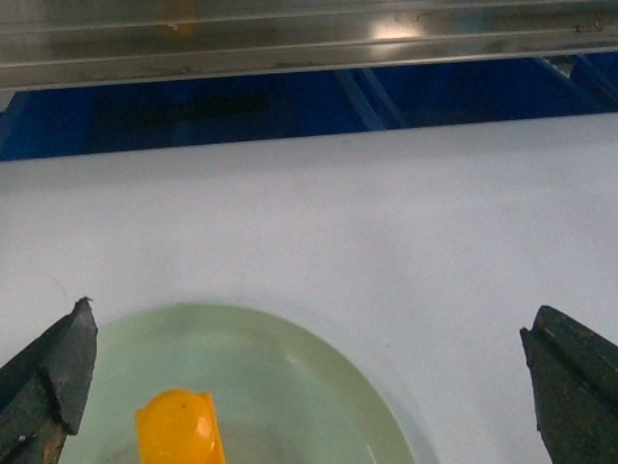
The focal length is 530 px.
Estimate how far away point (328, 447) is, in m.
0.230
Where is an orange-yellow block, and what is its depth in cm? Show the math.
Position in the image: (180, 448)
Opposite edges: (141, 462), (223, 450)
Size in pixels = √((223 − 141)² + (462 − 450)²) = 83 px
Real size ≈ 2.9 cm
Distance from the camera = focal length × real size / size in pixels = 530 × 2.9 / 83 = 18.5 cm
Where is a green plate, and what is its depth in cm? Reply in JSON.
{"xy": [315, 445], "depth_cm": 23.1}
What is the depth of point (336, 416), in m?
0.236
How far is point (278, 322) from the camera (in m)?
0.259
